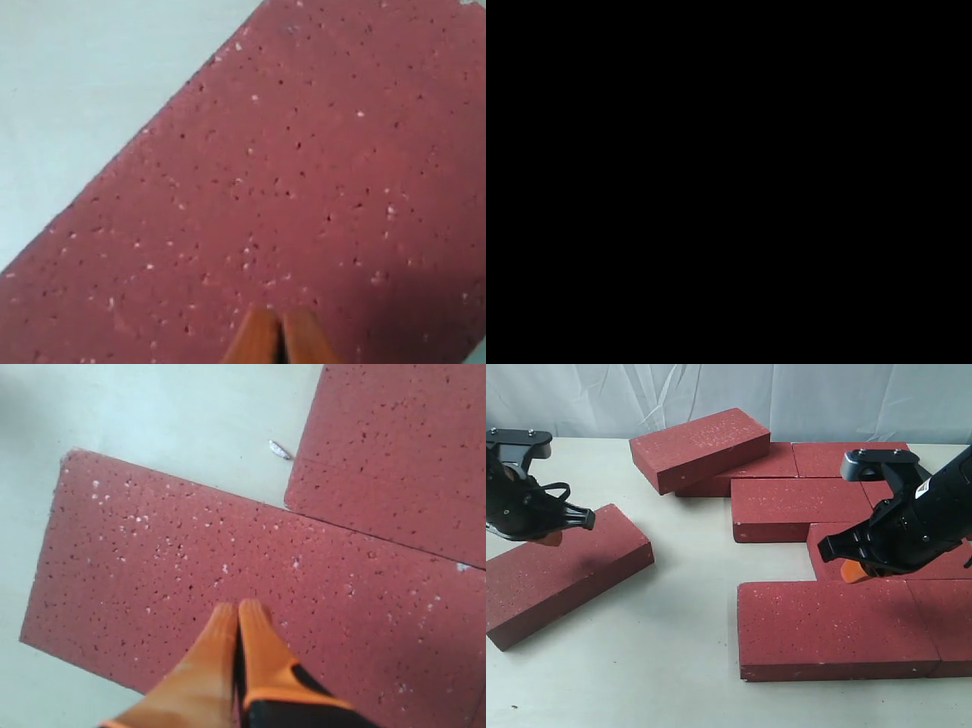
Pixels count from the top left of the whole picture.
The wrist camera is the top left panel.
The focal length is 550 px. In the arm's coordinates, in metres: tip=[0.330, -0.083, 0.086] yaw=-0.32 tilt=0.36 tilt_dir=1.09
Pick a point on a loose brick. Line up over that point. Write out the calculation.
Loose brick: at (344, 188)
Where the gripper would land: (267, 304)
Error right in the picture ≈ 0.024 m
Error up in the picture ≈ 0.038 m
Picture right, in the arm's axes = (cos(yaw), sin(yaw)) = (cos(-0.32), sin(-0.32)) = (0.949, -0.315)
Picture up, in the arm's axes = (-sin(yaw), cos(yaw)) = (0.315, 0.949)
Move = error right × picture right + error up × picture up = 0.024 × (0.949, -0.315) + 0.038 × (0.315, 0.949) = (0.035, 0.029) m
Target = tip + move = (0.330, -0.083) + (0.035, 0.029) = (0.365, -0.054) m
Distance to move = √(0.035² + 0.029²) = 0.045 m
Lined up to begin with (within 0.02 m)? 0.045 ≥ 0.02, so no
